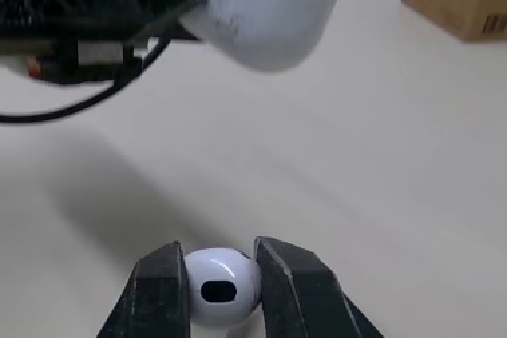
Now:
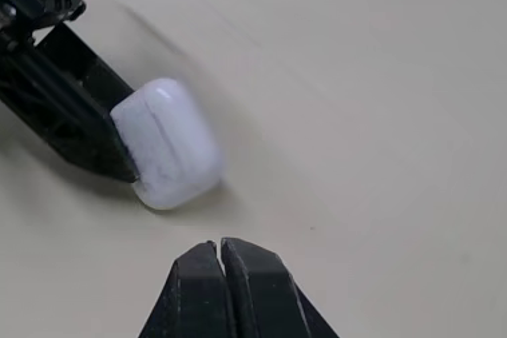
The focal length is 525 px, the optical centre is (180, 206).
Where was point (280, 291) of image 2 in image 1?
on the gripper
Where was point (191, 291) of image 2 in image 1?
on the gripper
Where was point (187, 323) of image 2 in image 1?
on the gripper
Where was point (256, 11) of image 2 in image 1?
[405, 156]
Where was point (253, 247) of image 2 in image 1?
on the gripper
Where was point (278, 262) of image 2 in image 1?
on the gripper
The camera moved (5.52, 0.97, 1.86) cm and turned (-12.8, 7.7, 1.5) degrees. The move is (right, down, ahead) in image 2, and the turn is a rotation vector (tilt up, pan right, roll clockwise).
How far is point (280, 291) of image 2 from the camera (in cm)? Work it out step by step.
In image 1: it moves with the camera, so can't triangulate
Depth ≈ 7.3 cm
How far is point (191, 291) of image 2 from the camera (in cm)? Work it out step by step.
In image 1: it moves with the camera, so can't triangulate
Depth ≈ 7.4 cm
